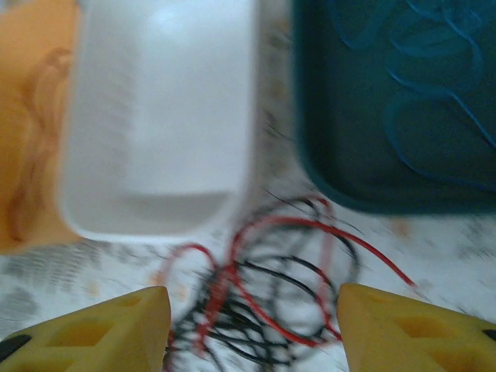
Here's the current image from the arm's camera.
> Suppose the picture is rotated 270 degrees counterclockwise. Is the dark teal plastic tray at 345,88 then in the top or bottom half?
Bottom
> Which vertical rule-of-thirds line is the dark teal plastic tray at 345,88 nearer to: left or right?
Right
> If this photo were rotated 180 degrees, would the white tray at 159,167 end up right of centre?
Yes
